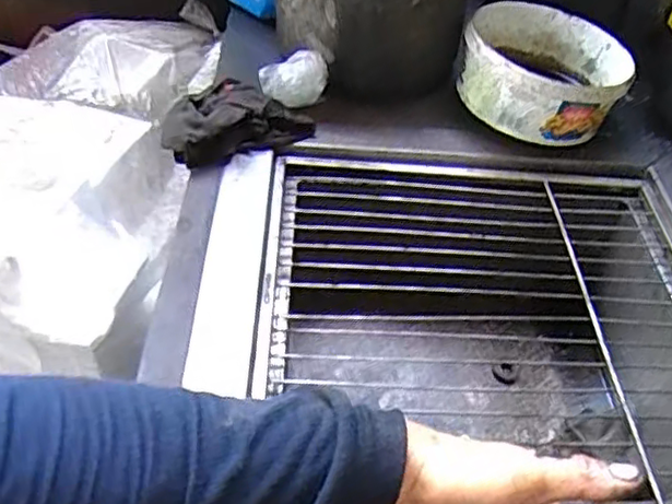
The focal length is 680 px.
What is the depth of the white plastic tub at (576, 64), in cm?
83.6
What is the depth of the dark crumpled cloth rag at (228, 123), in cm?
74.1
